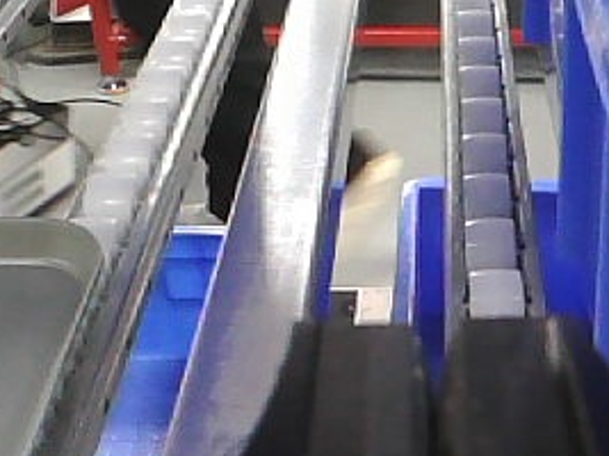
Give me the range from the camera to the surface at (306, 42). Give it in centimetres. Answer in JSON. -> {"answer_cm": 63.4}
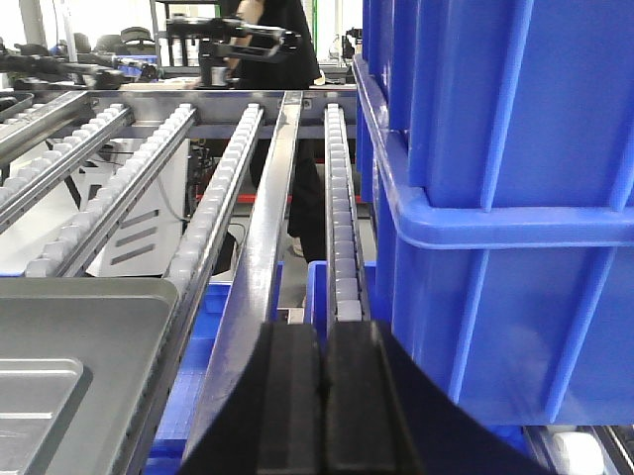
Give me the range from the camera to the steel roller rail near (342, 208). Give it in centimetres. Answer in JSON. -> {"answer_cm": 64.7}
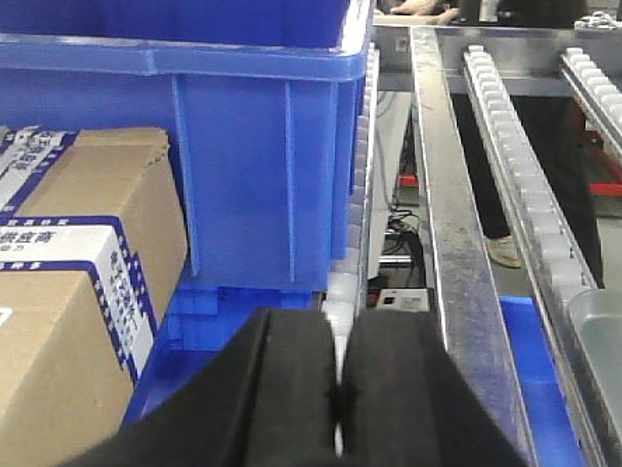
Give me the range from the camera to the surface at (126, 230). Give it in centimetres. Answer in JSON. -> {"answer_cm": 34.0}
